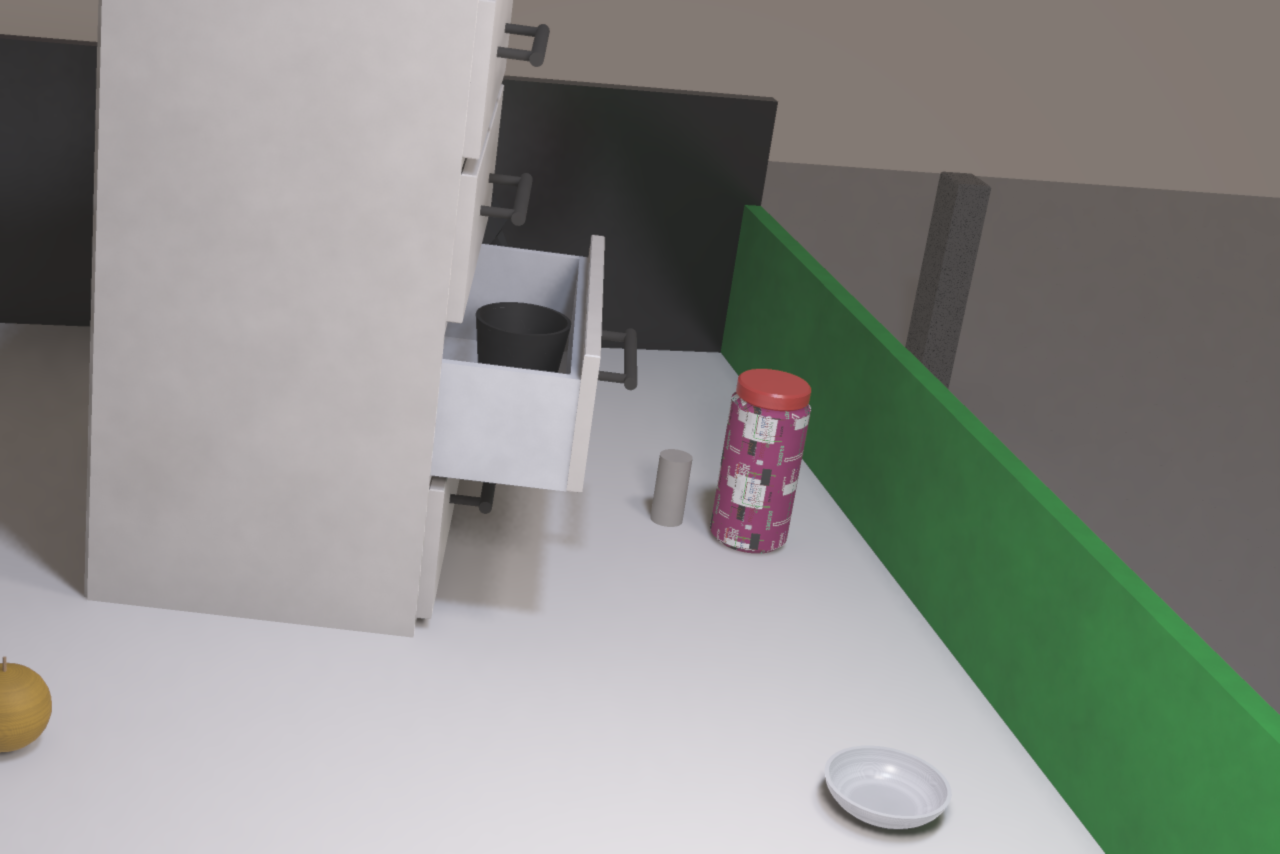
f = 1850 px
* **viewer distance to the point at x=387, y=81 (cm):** 127
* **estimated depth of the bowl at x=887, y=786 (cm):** 132
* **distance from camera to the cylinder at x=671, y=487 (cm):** 166
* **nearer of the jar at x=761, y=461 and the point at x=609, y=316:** jar at x=761, y=461
